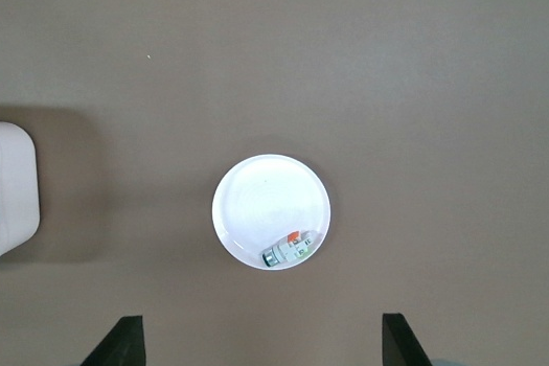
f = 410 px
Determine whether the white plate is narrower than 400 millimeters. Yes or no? Yes
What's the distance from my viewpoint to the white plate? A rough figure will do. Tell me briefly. Looks like 640 millimeters.
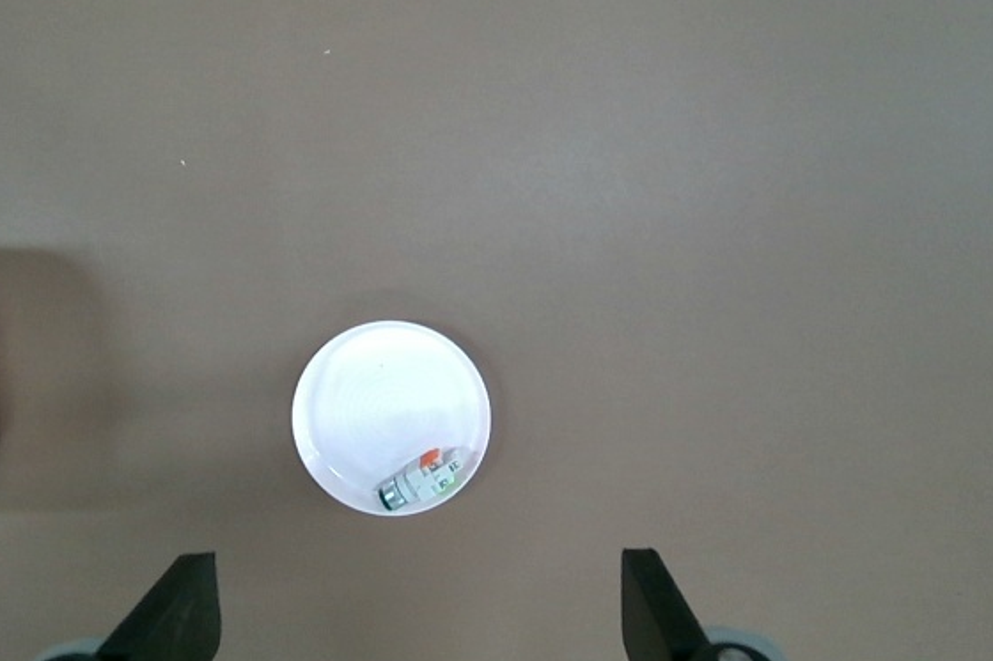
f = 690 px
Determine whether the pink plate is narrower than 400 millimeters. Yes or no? Yes
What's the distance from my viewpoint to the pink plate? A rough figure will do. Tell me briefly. Looks like 644 millimeters.
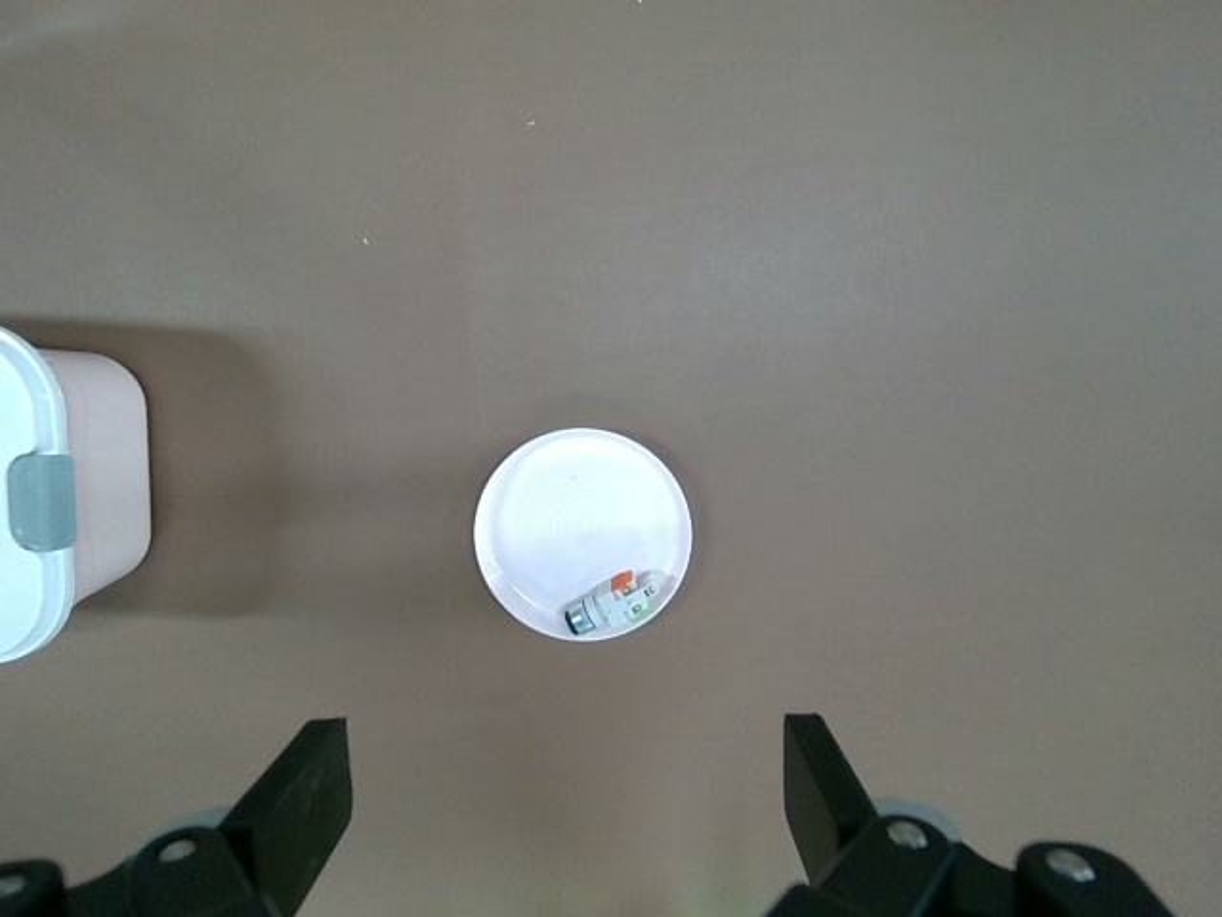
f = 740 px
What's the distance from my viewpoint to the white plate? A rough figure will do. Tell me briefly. Looks like 635 millimeters.
